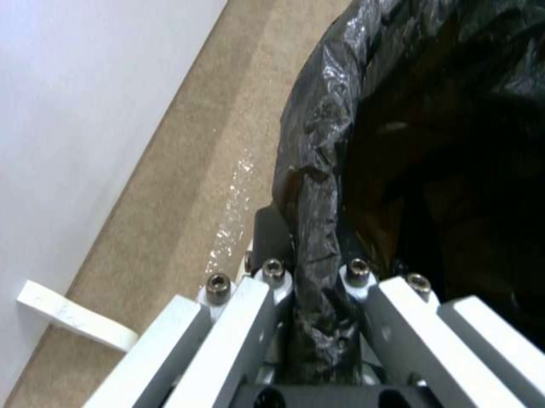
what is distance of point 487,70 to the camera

The distance between the lens and point 487,70 is 154 millimetres.

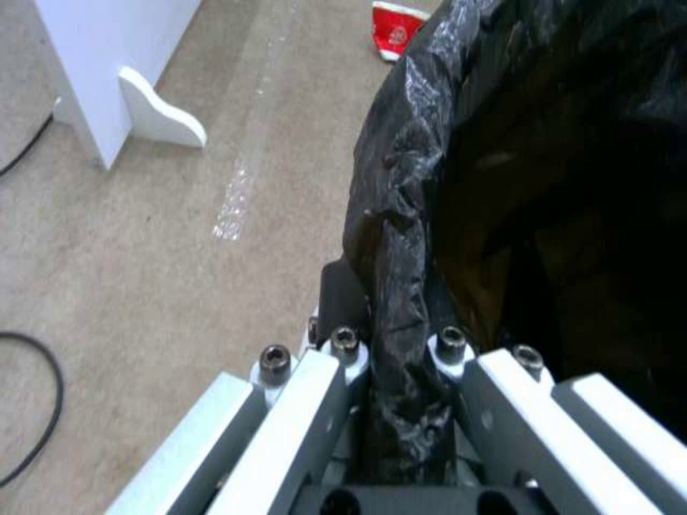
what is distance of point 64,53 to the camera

The distance between the lens and point 64,53 is 506 millimetres.

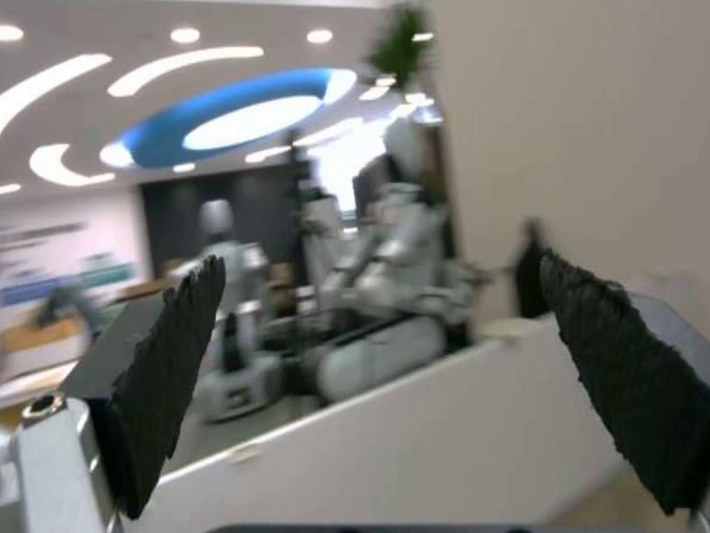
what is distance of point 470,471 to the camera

The distance between the lens and point 470,471 is 990 millimetres.

